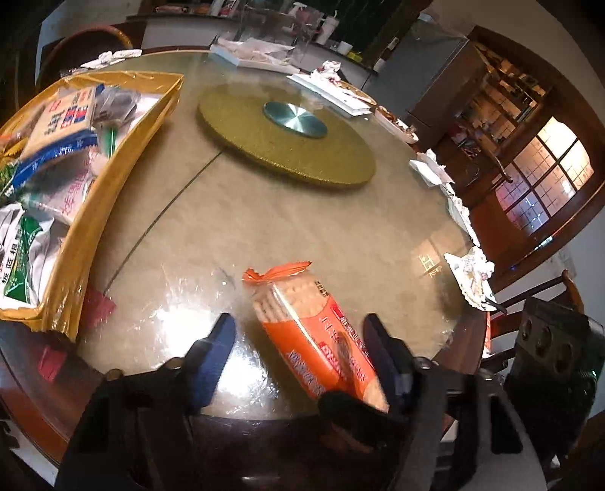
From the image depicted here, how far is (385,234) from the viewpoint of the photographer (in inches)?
12.34

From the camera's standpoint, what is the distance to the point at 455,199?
563 mm

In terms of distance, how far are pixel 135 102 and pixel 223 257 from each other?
0.189 meters

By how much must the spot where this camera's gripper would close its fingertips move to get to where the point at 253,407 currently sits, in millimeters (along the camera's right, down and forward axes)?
(-32, 72, 7)

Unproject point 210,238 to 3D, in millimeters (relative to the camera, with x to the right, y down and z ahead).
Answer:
(-79, -15, 195)

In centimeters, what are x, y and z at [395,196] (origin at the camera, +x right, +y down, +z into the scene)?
(17.6, -10.8, 39.4)

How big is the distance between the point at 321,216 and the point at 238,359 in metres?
0.185

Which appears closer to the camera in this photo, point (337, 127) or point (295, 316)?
point (295, 316)

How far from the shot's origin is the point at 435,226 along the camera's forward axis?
416 mm

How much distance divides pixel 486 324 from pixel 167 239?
0.540 metres

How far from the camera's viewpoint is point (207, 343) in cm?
8.9

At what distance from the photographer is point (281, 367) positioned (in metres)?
0.163

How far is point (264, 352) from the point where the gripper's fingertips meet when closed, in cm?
5.7

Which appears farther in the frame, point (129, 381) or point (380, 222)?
point (380, 222)

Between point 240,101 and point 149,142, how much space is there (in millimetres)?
174

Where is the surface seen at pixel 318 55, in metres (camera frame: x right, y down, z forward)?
(0.132, -1.436, 1.205)

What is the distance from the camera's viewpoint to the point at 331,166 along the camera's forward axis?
1.019ft

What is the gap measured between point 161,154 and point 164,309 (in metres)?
0.183

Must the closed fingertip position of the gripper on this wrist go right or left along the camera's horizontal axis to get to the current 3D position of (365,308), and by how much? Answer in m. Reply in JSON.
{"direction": "right", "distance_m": 0.067}

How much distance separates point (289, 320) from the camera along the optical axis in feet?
0.366

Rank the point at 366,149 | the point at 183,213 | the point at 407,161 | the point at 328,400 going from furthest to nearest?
the point at 407,161, the point at 366,149, the point at 183,213, the point at 328,400

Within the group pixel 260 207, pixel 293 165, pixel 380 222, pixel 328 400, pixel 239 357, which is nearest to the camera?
pixel 328 400

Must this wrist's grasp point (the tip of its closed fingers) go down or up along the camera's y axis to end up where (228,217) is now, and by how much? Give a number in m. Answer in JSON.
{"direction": "up", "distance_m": 0.071}

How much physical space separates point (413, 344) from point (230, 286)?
0.677ft

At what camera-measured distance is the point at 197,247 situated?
7.28 inches

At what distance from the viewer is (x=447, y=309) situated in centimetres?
29.5
